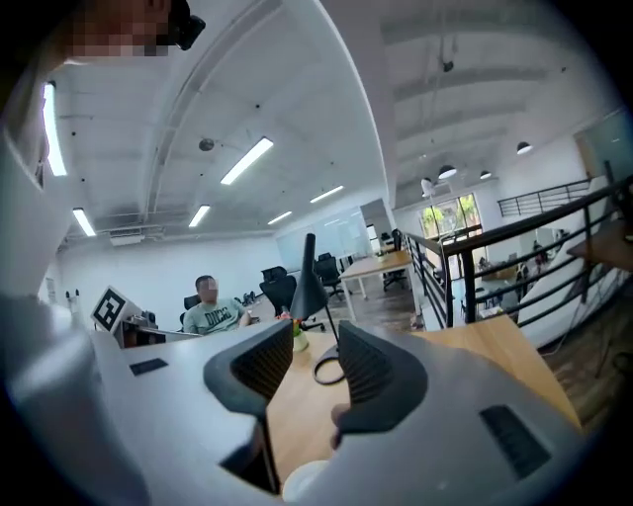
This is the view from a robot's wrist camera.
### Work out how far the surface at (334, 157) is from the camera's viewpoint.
Approximately 3.85 meters

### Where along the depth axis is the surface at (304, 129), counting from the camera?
Approximately 2.58 meters

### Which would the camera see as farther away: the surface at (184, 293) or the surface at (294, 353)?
The surface at (184, 293)

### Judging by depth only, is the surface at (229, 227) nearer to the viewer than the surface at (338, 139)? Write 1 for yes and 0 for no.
0

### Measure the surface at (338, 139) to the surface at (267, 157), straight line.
Approximately 1.77 meters

